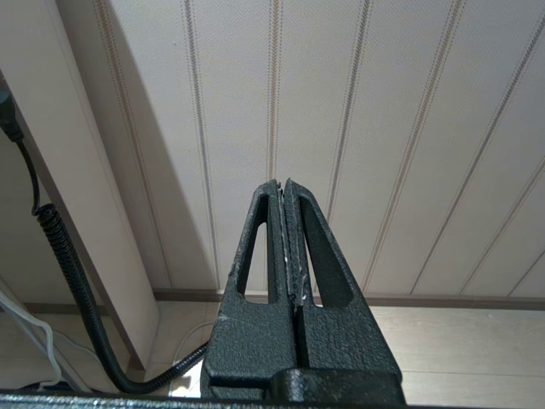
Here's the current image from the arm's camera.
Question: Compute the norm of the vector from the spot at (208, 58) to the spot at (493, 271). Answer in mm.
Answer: about 684 millimetres

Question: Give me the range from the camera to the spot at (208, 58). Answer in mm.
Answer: about 487 millimetres

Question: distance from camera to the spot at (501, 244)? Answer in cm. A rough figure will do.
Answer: about 70 centimetres

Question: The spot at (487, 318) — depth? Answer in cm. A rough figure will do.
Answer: about 91 centimetres

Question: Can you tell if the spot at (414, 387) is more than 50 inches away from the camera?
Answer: no

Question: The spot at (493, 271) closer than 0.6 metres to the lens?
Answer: no

